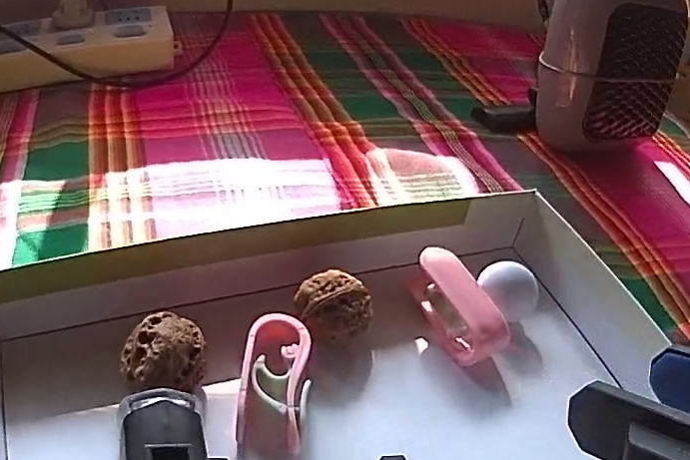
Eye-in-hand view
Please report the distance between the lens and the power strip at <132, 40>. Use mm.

approx. 370 millimetres

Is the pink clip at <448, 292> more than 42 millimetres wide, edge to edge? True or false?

false

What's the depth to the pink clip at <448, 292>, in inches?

approx. 9.0 inches

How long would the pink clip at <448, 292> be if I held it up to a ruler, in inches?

approx. 1.8 inches

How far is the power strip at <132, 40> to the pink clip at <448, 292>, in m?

approx. 0.282 metres

